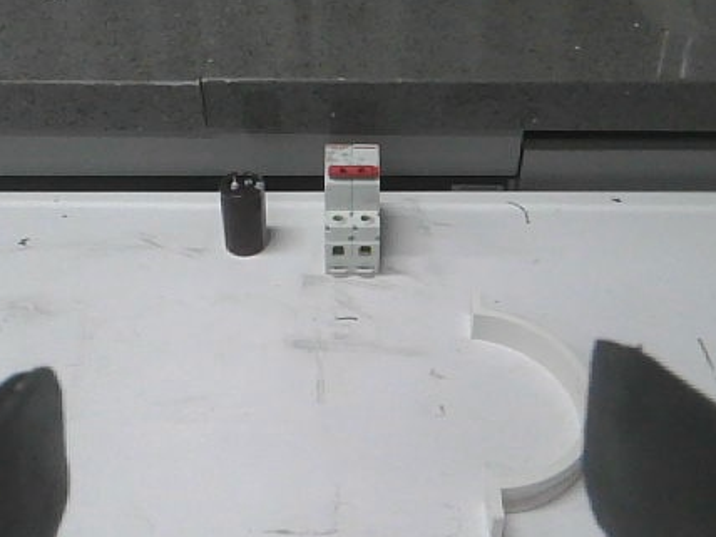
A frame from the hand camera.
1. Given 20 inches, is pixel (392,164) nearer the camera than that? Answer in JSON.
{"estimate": false}
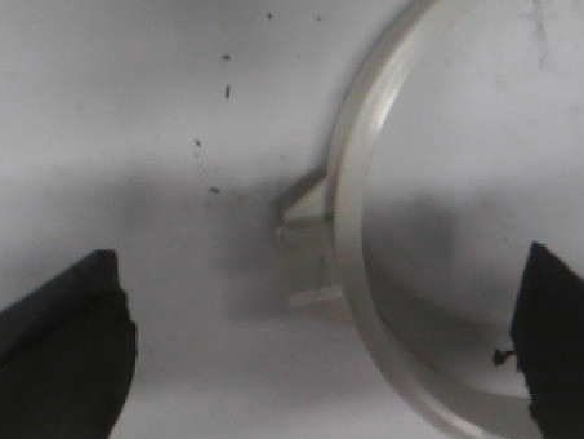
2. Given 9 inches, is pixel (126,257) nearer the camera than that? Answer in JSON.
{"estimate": true}
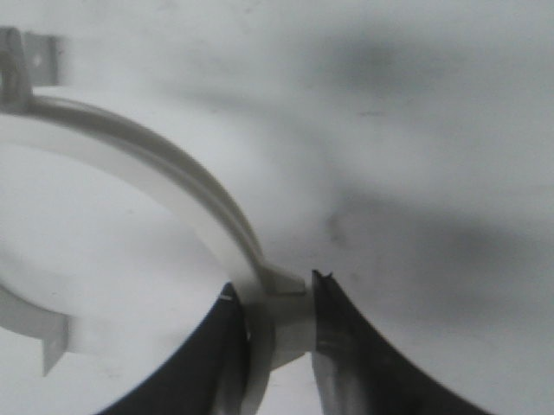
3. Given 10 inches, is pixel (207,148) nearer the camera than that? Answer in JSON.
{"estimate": true}
